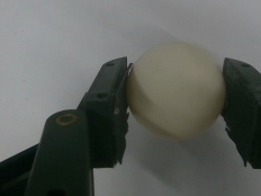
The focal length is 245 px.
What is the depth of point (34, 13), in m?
0.153
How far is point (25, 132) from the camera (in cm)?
13.2
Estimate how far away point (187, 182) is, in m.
0.130
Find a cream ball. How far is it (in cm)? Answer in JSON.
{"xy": [174, 91], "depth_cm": 8.8}
